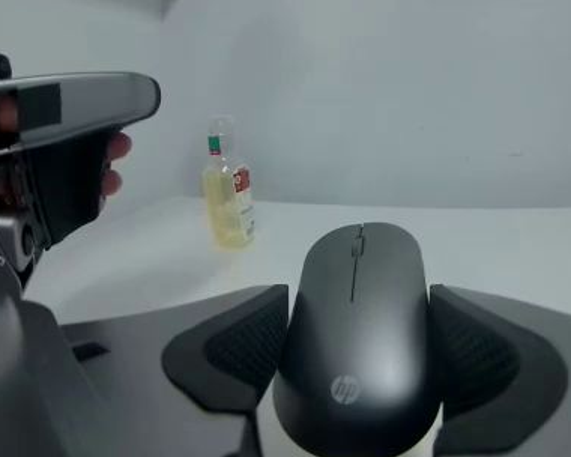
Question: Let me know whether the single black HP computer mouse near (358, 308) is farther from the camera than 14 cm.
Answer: No

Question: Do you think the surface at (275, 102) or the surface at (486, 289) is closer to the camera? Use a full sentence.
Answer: Of the surface at (486, 289) and the surface at (275, 102), the one nearer the lens is the surface at (486, 289).

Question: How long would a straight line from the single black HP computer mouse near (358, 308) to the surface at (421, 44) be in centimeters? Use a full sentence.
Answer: The single black HP computer mouse near (358, 308) and the surface at (421, 44) are 66.2 cm apart.

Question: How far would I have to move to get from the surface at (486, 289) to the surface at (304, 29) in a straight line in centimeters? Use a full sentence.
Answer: The real-world distance between the surface at (486, 289) and the surface at (304, 29) is approximately 75.9 cm.

